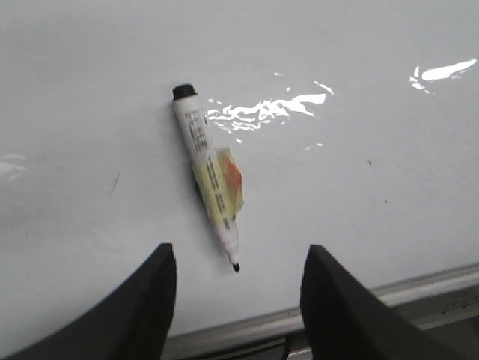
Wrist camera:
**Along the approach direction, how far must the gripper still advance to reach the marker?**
10.9 cm

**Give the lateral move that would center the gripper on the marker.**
1.2 cm left

